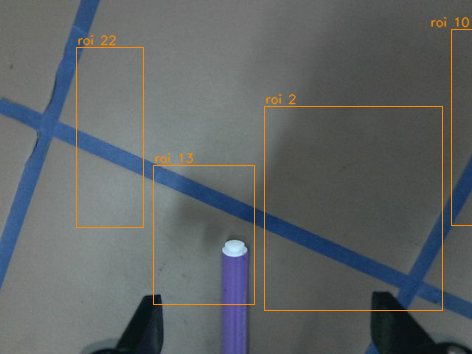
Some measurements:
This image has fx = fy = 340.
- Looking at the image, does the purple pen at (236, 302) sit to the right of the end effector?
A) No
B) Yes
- A)
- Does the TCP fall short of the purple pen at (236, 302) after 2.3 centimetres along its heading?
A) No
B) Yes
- B)
